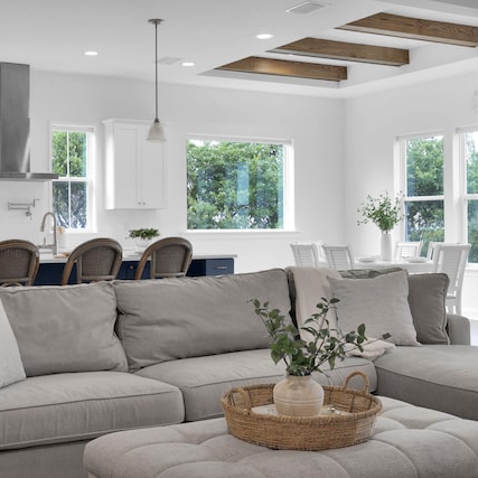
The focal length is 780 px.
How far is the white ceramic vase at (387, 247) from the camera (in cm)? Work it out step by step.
Opposite edges: (386, 230), (386, 261)
True span ≈ 27.8 cm
Apparent span = 261 - 230 = 31 px
Depth = focal length * true span / apparent span = 780 * 27.8 / 31 = 699.5 cm
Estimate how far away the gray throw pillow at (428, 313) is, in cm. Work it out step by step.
Opposite edges: (428, 273), (428, 344)
True span ≈ 37.8 cm
Apparent span = 344 - 273 = 71 px
Depth = focal length * true span / apparent span = 780 * 37.8 / 71 = 415.3 cm
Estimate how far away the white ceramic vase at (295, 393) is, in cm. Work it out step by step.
Opposite edges: (272, 396), (324, 396)
True span ≈ 16.1 cm
Apparent span = 324 - 272 = 52 px
Depth = focal length * true span / apparent span = 780 * 16.1 / 52 = 241.5 cm
